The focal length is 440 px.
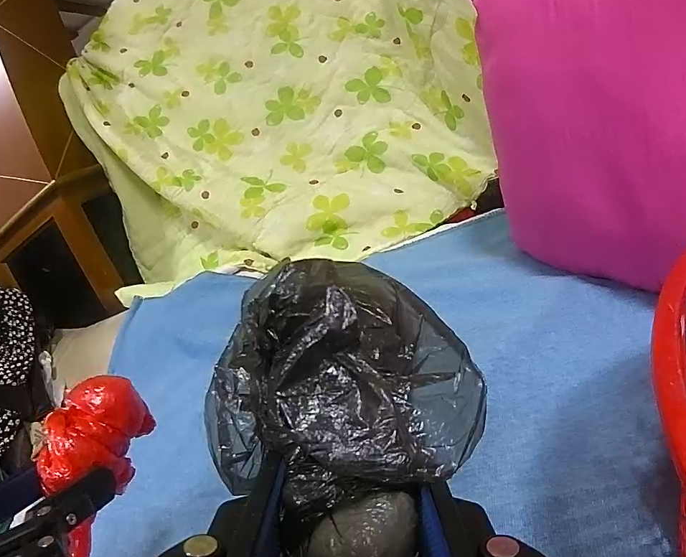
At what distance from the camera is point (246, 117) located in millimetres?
994

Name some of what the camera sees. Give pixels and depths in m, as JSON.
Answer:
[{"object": "crumpled black plastic bag", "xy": [338, 379], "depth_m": 0.114}, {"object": "red bag", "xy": [90, 433], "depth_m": 0.179}]

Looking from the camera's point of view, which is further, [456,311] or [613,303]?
[456,311]

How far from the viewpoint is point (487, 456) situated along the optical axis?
276mm

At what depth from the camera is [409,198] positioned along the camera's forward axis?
34.63 inches

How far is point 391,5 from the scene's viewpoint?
820 mm

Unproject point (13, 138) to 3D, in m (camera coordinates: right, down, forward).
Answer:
(-0.854, -0.408, 0.884)

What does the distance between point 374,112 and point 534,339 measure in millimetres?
726

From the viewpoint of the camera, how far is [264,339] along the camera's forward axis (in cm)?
12.7

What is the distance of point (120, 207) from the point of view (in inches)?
45.53

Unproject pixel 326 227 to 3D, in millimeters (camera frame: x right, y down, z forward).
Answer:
(-34, -104, 907)

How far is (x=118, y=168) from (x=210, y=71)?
0.358 meters

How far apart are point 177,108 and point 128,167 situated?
0.189 metres

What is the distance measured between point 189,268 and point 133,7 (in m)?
0.776

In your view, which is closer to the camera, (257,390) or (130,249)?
(257,390)

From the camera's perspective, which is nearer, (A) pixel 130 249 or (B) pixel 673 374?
(B) pixel 673 374

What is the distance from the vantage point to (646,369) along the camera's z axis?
0.912 ft

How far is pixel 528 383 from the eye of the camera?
1.056ft
